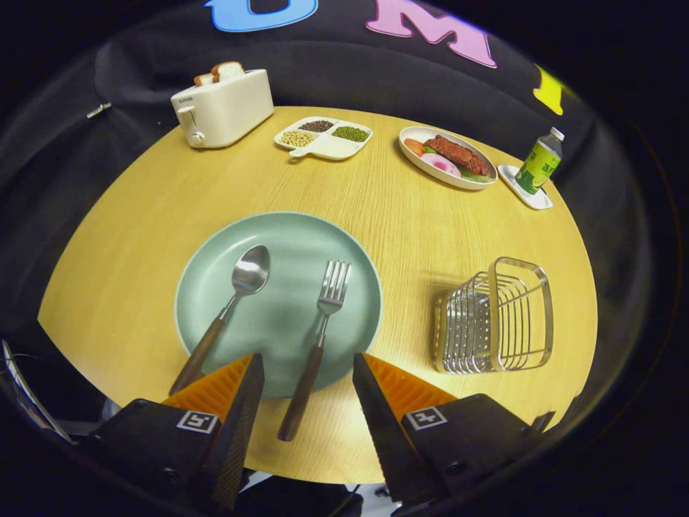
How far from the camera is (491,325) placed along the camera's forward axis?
0.448ft

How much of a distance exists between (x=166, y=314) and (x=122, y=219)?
249 millimetres

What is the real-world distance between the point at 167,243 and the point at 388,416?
32.1 centimetres

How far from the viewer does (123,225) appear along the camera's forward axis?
258 millimetres

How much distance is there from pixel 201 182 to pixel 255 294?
25.6 centimetres

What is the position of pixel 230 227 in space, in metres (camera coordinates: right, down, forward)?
(-0.125, -0.040, 0.236)

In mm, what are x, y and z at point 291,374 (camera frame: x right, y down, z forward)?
(-44, 117, 180)

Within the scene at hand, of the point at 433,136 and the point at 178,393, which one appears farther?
the point at 433,136

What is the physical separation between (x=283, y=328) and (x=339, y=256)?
102 mm

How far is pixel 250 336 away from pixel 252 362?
8.0 centimetres

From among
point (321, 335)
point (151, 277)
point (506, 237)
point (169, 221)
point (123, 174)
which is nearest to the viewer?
point (321, 335)

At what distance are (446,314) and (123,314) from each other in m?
0.370

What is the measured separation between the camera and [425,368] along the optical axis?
200 millimetres

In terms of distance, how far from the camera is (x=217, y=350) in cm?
18.4

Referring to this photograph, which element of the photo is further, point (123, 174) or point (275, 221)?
point (123, 174)

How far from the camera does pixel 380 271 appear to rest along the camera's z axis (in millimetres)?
254

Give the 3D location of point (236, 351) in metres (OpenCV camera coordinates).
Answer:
(-0.098, 0.100, 0.187)

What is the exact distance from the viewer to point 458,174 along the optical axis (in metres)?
0.353

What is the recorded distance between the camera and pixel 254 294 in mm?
220

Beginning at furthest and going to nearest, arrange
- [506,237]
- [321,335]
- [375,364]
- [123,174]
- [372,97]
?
[372,97]
[123,174]
[506,237]
[321,335]
[375,364]

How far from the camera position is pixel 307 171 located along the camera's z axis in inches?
13.42

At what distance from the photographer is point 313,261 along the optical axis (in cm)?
24.6

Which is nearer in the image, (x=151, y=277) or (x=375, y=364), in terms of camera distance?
(x=375, y=364)
